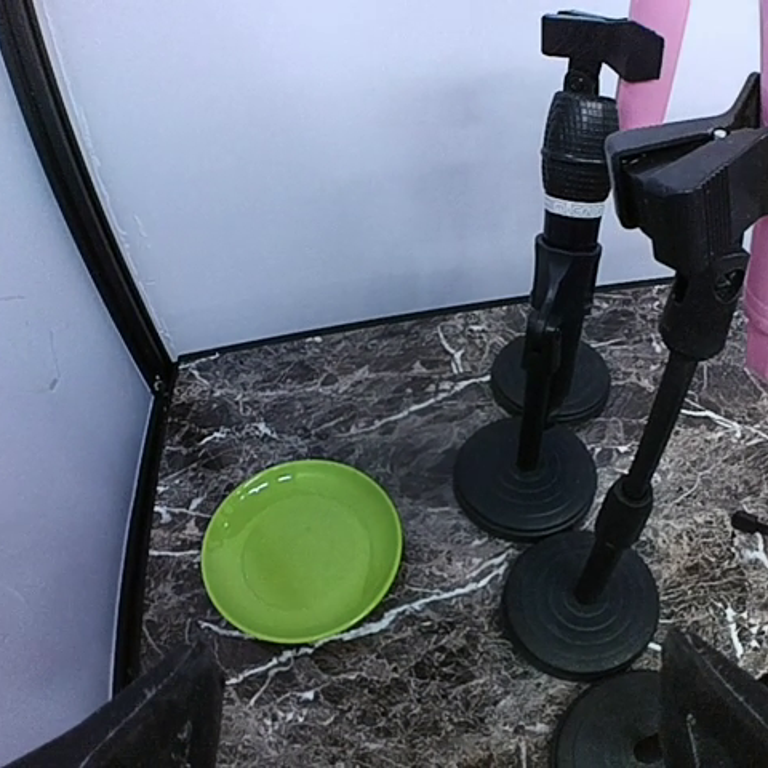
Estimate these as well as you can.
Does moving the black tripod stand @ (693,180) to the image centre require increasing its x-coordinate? no
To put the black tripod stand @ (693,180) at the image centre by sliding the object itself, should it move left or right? left
